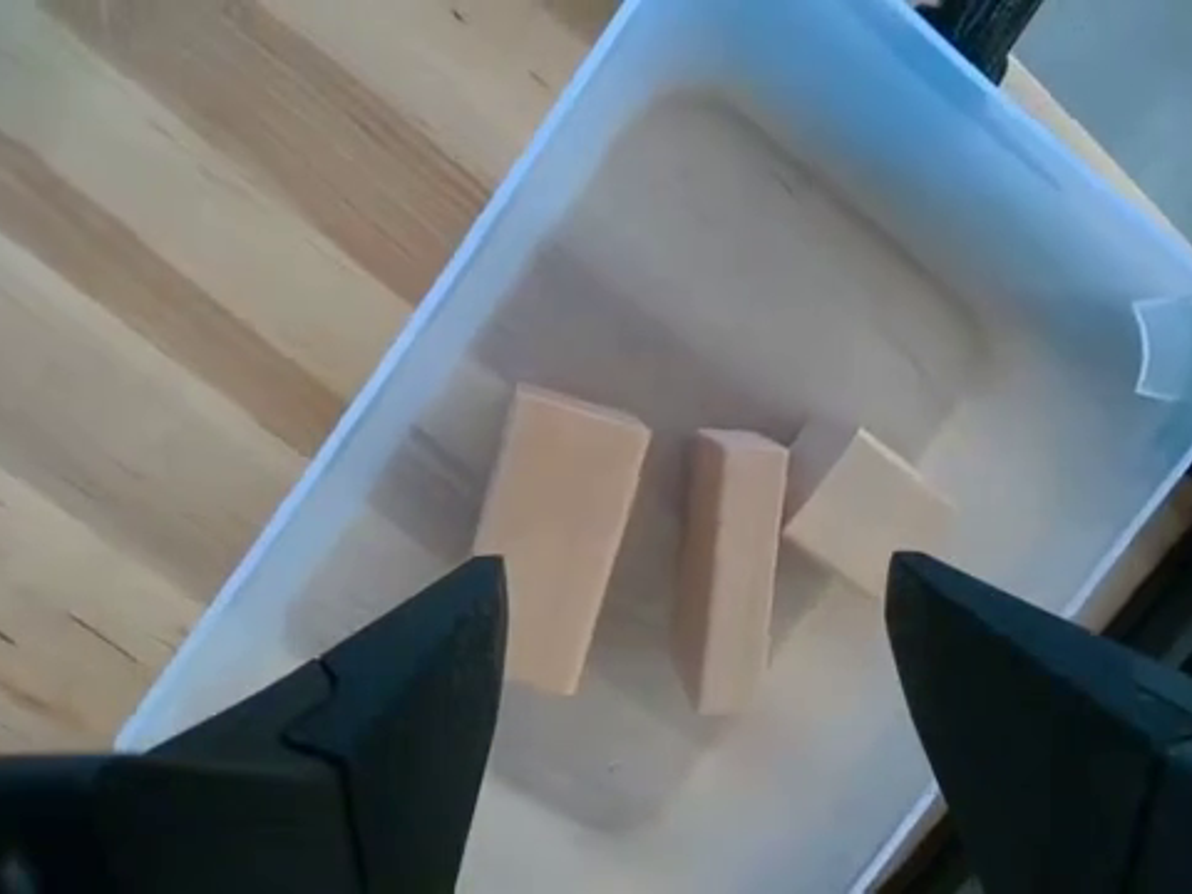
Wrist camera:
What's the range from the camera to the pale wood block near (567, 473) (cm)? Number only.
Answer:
17.1
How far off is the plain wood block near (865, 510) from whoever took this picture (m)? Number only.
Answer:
0.179
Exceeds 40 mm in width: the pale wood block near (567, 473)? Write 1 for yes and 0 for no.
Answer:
0
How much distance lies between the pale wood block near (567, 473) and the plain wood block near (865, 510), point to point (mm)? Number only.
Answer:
66
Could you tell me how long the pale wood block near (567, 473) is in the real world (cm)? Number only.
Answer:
6.2
